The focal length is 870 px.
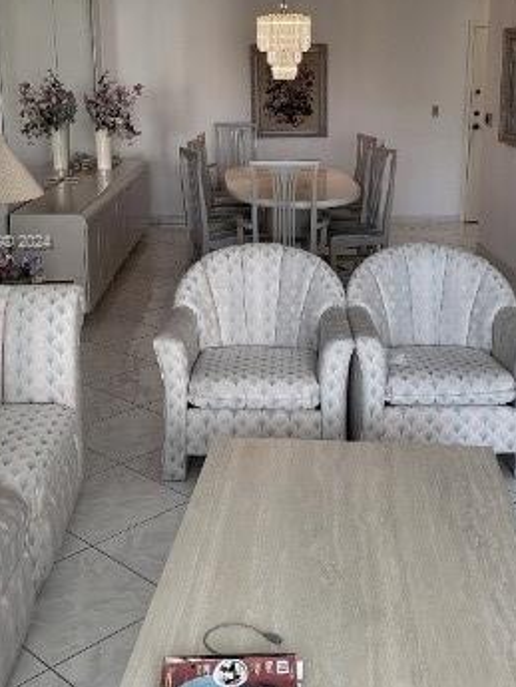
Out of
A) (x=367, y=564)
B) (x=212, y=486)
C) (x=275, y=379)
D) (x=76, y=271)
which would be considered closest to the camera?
(x=367, y=564)

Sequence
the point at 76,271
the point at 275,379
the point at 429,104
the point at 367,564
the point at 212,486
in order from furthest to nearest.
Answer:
the point at 429,104, the point at 76,271, the point at 275,379, the point at 212,486, the point at 367,564

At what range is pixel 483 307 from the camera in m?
3.58

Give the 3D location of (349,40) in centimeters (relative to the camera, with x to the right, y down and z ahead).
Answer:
(88, -291, 807)

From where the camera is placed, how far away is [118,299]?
5886mm

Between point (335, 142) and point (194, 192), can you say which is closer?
point (194, 192)

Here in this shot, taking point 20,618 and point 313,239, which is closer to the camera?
point 20,618

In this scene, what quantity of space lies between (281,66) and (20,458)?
447 centimetres

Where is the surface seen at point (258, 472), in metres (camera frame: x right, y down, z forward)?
(0.00, 0.36, 2.54)

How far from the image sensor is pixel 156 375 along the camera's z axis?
4.47m

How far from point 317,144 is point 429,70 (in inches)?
51.1

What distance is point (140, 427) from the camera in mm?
3863

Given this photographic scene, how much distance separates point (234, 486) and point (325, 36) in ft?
21.5

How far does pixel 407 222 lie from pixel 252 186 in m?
3.13

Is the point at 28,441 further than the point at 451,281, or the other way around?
the point at 451,281

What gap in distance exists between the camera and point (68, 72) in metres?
6.83

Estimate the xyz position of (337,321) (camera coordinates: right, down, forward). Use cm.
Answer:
(31, -9, 339)

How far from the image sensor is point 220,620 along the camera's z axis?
1.87 meters

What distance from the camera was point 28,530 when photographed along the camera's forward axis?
248 cm

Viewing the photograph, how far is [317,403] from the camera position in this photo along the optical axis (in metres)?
3.23

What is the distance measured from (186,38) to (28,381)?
233 inches

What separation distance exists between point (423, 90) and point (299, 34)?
2565 millimetres

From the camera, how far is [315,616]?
1.88 m
